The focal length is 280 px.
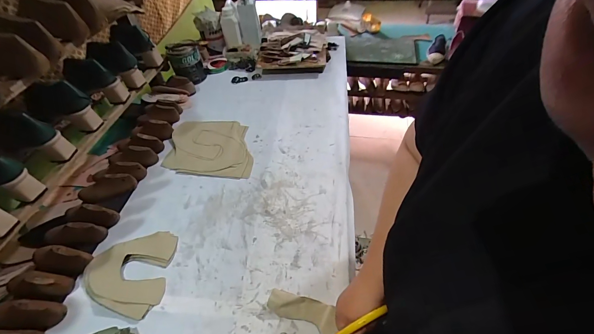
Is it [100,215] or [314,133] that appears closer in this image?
[100,215]

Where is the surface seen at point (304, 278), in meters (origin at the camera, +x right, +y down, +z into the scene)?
(0.014, 0.221, 0.562)

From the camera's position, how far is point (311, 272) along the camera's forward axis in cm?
57.0

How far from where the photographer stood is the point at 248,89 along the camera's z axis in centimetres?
103.4

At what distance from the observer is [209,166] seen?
77.8 cm

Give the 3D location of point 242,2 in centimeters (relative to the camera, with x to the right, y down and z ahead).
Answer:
(-21.6, -64.7, 111.1)

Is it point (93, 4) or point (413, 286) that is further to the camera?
point (93, 4)

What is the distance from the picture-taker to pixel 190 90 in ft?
3.316

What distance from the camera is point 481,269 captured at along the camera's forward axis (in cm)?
22.1

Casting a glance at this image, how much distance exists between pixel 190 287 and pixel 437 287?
485 mm

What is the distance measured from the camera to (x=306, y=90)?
1005mm

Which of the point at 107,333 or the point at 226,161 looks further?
the point at 226,161

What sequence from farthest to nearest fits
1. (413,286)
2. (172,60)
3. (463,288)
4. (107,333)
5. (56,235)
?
1. (172,60)
2. (56,235)
3. (107,333)
4. (413,286)
5. (463,288)

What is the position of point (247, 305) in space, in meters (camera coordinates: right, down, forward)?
(-0.094, 0.263, 0.540)

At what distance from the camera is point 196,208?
69.7 cm

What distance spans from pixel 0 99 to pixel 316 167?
0.654 m

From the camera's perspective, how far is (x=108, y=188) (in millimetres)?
720

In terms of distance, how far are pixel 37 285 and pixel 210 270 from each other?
32.0cm

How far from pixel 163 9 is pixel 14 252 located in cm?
131.4

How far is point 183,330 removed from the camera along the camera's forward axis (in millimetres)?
515

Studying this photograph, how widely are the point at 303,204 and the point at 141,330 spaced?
40.1 cm

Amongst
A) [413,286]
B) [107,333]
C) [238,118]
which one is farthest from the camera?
[238,118]

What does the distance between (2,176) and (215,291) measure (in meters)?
0.483
